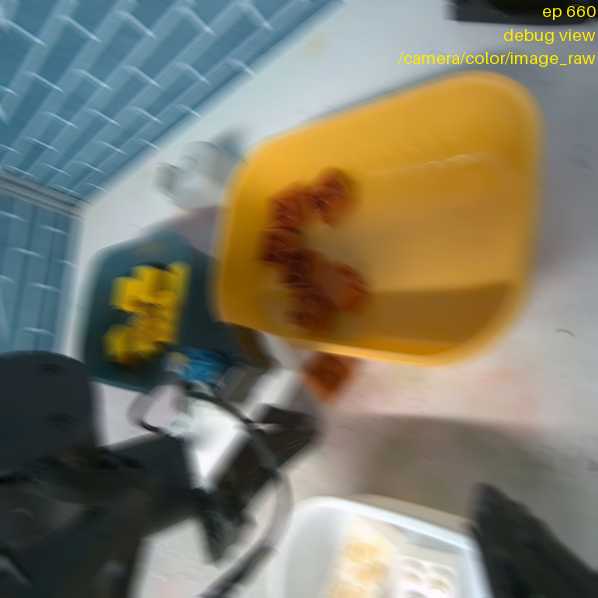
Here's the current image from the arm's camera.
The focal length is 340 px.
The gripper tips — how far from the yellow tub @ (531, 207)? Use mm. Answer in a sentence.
The Euclidean distance from the gripper fingertips to the yellow tub @ (531, 207) is 167 millimetres.
